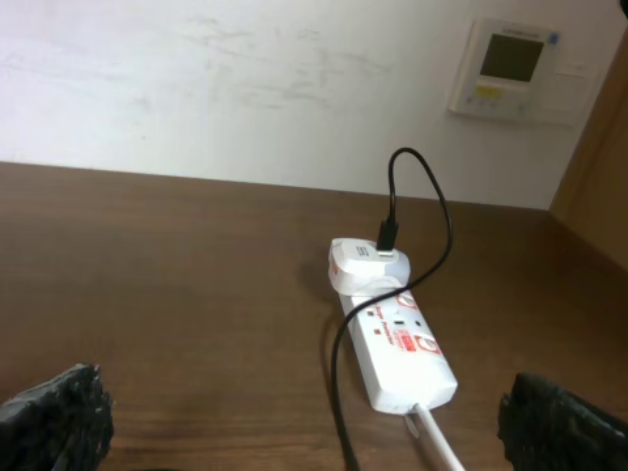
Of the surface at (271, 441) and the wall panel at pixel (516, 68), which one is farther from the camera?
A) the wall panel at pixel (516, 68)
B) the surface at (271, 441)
A
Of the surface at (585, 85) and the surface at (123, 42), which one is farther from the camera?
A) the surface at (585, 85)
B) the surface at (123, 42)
A
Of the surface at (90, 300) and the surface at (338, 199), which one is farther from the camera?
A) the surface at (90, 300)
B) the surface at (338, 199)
B
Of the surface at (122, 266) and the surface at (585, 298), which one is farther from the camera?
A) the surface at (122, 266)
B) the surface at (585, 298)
B
